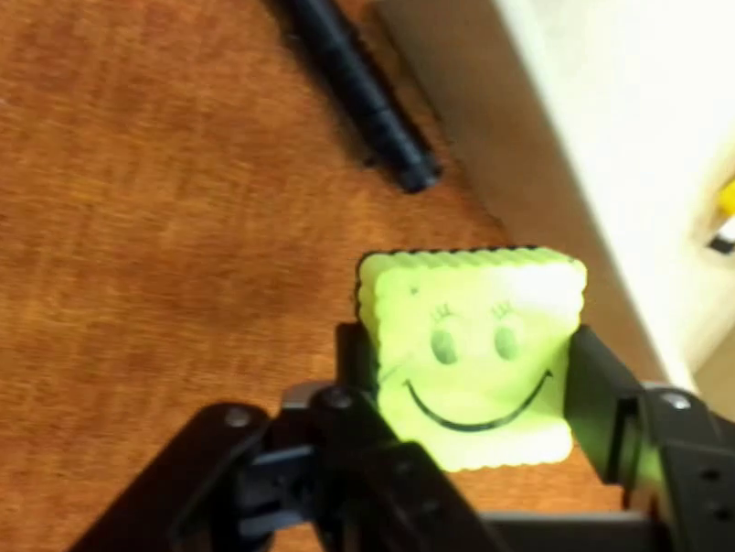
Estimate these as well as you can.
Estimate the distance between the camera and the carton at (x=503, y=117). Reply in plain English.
Somewhere near 18.8 cm.
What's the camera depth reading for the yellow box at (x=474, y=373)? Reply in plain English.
It's about 14.9 cm away.
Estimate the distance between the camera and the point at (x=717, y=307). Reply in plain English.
Estimated at 31.5 cm.
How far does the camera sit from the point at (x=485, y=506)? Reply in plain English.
Roughly 28.1 cm from the viewpoint.
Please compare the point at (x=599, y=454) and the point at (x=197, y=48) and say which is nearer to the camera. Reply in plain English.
The point at (x=599, y=454) is closest.
